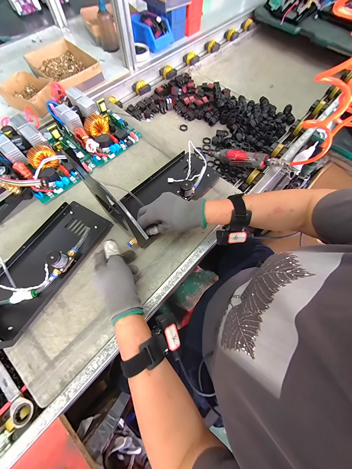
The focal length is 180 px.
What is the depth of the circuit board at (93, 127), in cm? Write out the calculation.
Edge pixels: (52, 82), (133, 145)
Real size across the view ≈ 29.7 cm
Apparent size = sqrt((133 - 52)^2 + (145 - 82)^2) = 103 px
Distance = focal length * real size / apparent size = 180 * 29.7 / 103 = 51.9 cm
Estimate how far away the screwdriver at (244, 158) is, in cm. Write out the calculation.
Edge pixels: (207, 154), (289, 165)
Real size across the view ≈ 25.1 cm
Apparent size = sqrt((289 - 207)^2 + (165 - 154)^2) = 83 px
Distance = focal length * real size / apparent size = 180 * 25.1 / 83 = 54.4 cm
